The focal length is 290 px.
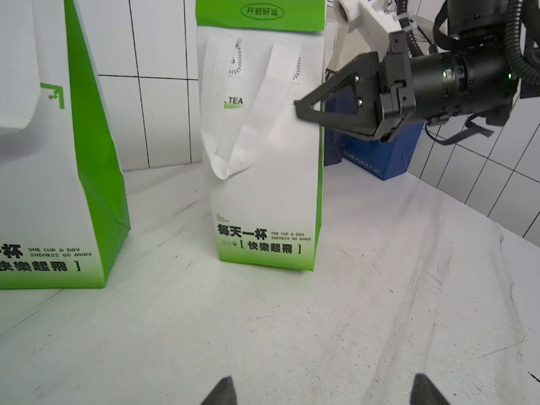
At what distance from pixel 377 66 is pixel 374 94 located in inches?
0.91

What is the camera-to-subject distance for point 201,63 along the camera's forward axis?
29.5 cm

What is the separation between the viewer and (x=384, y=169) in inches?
24.68

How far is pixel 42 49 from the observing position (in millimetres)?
230

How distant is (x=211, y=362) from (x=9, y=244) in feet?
0.642

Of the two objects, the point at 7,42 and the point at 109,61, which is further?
the point at 109,61

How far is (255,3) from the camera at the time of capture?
274 millimetres

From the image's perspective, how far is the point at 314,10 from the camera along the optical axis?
26.5 cm

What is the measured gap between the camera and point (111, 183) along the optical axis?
0.339 m

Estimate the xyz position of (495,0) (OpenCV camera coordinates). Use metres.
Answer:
(0.185, -0.156, 0.226)

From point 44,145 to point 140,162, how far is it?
335 mm

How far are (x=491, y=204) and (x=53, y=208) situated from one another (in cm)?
76.5

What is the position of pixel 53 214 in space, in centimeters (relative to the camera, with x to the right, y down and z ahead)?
(-17.9, 1.1, 27.6)

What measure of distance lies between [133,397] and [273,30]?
0.310 metres

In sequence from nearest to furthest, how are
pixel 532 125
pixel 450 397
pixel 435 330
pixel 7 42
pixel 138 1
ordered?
pixel 7 42 < pixel 450 397 < pixel 435 330 < pixel 138 1 < pixel 532 125

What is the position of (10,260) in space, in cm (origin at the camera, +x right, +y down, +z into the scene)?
(-22.3, 4.9, 29.1)

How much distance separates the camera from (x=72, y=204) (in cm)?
27.4

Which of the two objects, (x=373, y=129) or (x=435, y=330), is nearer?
(x=373, y=129)

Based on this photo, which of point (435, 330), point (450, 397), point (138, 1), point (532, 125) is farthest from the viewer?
point (532, 125)

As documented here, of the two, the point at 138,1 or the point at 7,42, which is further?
the point at 138,1

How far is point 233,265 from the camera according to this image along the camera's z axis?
0.365 meters

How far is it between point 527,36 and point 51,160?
1.296 ft

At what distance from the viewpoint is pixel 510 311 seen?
34.8 cm
